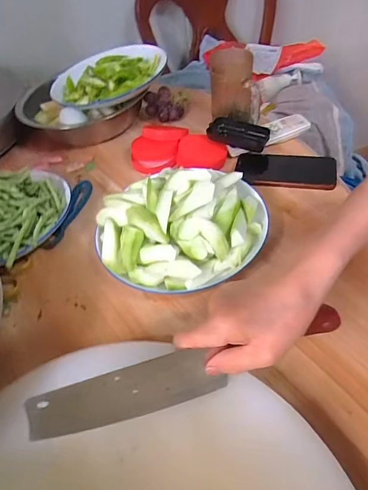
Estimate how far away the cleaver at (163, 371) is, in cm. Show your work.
Opposite edges: (27, 425), (338, 326)
Real size: about 29.9 cm
Size in the image = sqrt((338 - 27)^2 + (425 - 326)^2) = 326 px
Focal length: about 370 px
Depth = focal length * real size / size in the image = 370 * 29.9 / 326 = 33.9 cm
